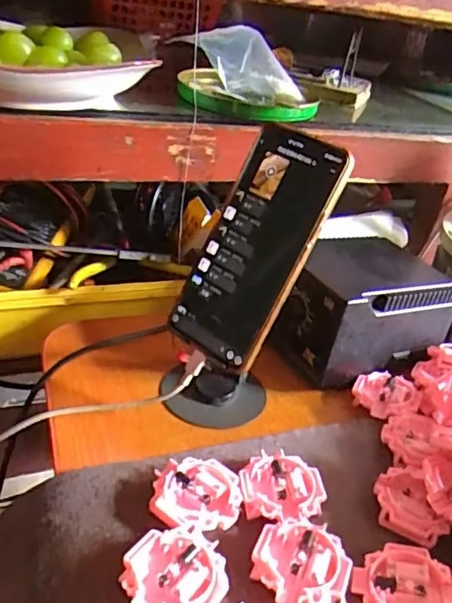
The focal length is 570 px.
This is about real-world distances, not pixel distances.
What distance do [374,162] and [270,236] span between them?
21.6cm

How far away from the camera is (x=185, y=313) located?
1.361 ft

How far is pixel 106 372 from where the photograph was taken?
460 millimetres

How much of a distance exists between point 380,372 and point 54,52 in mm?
365

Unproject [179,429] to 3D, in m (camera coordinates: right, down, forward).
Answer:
(-0.033, 0.093, 0.414)

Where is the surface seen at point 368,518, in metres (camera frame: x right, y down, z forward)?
(0.092, 0.140, 0.360)

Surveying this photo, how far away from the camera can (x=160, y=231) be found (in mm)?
640

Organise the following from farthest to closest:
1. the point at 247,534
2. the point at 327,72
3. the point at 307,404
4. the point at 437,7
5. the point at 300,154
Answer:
the point at 327,72 → the point at 437,7 → the point at 307,404 → the point at 300,154 → the point at 247,534

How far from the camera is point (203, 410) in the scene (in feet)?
1.415

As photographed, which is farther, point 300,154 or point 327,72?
point 327,72

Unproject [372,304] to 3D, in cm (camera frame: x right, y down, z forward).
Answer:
(11.6, 0.3, 44.4)

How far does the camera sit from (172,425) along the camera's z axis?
415 mm

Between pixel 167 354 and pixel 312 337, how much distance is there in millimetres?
120

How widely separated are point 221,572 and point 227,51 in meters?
0.438

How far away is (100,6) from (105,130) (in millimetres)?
364

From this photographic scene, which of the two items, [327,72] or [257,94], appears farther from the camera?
[327,72]

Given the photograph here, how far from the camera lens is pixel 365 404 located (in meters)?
0.446

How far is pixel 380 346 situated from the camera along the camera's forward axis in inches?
18.55

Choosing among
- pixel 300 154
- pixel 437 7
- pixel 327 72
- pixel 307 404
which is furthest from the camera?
pixel 327 72

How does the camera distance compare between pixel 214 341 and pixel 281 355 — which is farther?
pixel 281 355

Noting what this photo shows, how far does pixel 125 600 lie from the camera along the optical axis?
288mm

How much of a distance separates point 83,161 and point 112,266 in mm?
167

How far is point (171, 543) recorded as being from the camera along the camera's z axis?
0.311 meters
